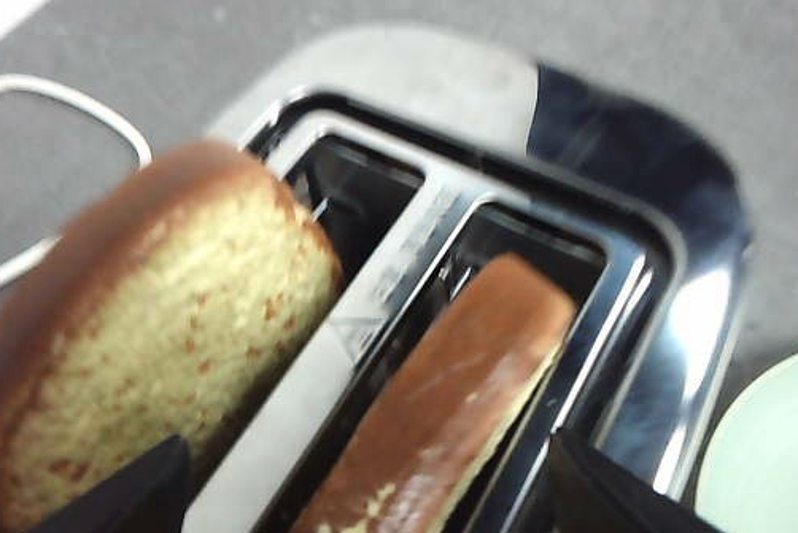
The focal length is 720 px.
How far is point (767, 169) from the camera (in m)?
0.42
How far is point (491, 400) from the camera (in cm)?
12.1
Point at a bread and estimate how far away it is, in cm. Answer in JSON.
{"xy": [439, 419], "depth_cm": 11.8}
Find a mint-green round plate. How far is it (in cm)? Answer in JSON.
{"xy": [784, 466], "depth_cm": 32.9}
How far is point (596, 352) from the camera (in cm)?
16.7
